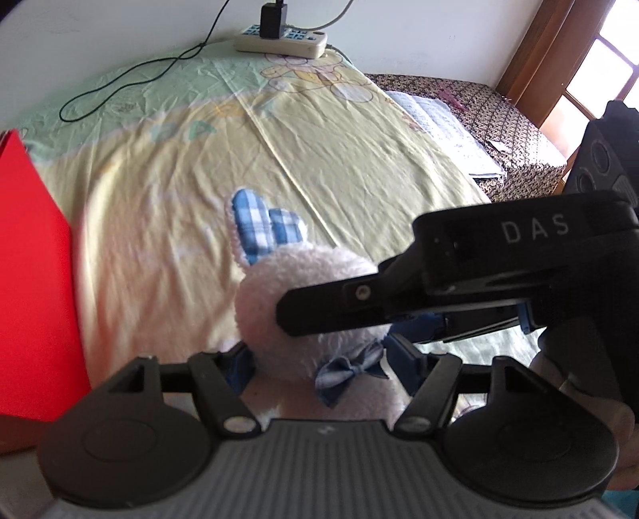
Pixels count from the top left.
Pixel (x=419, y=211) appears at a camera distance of 0.292 m.
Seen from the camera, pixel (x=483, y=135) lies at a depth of 0.668 m.
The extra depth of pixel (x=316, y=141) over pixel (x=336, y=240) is 0.063 m.
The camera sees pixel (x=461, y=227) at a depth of 0.062 m.
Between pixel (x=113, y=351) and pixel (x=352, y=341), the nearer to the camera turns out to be pixel (x=352, y=341).
